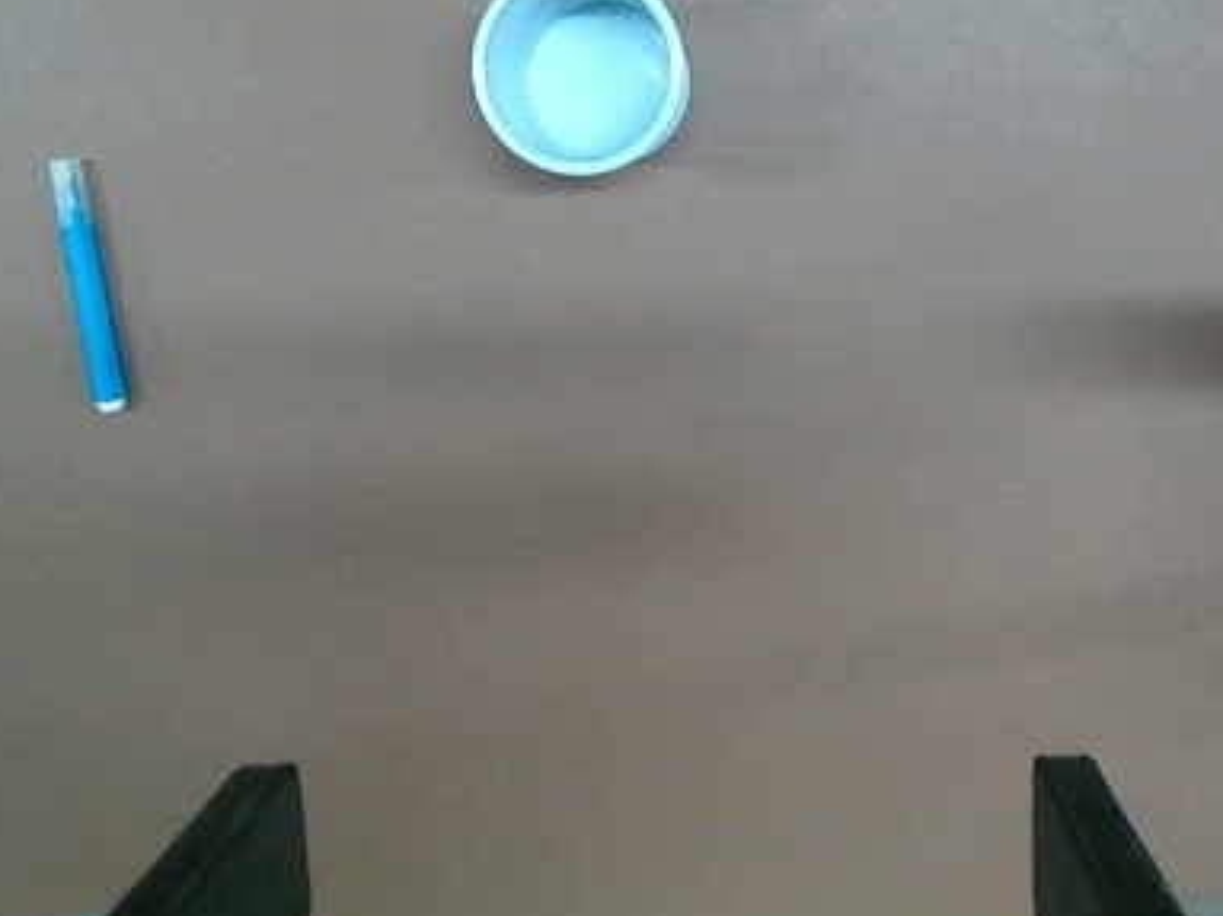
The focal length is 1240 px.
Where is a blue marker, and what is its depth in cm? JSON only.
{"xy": [75, 199], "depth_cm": 63.0}
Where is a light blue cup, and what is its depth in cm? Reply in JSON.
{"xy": [576, 39], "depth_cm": 60.1}
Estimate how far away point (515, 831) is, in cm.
68.9
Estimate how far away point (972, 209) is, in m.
0.62
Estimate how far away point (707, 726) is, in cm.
67.4
